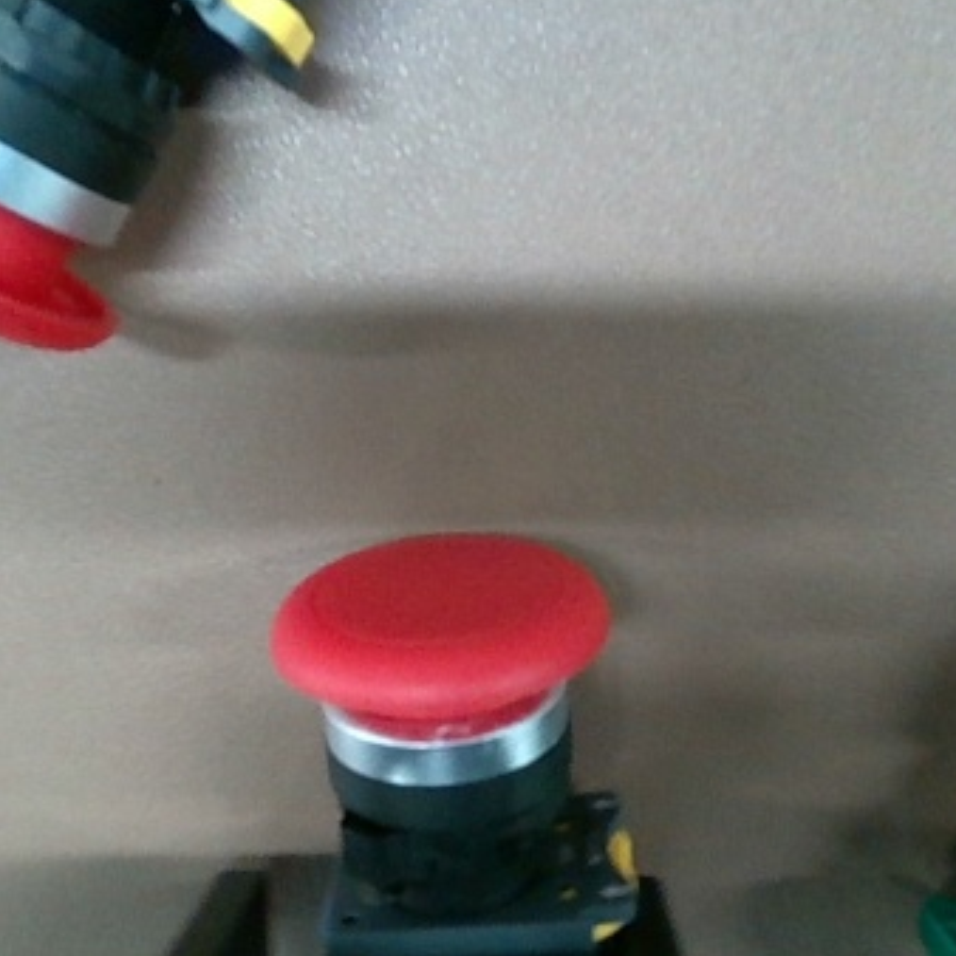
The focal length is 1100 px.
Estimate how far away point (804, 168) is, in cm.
13.3
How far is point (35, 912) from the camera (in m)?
0.160
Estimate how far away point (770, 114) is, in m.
0.131
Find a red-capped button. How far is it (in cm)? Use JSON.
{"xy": [434, 626], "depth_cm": 12.4}
